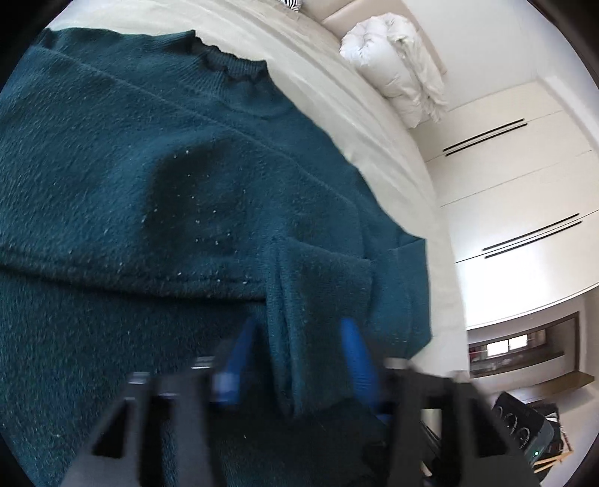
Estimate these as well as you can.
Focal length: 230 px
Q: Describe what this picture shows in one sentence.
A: A gripper with two blue-tipped fingers hovers over a dark teal sweater spread on a cream-covered bed, with white cabinets in the background.
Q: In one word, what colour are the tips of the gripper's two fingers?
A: Blue
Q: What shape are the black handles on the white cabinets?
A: They are long, thin, straight bars.
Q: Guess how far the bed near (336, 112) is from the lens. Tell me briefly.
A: Somewhere near 35.2 cm.
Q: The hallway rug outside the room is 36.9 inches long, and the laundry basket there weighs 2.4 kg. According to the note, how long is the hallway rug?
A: The hallway rug is 36.9 inches long.
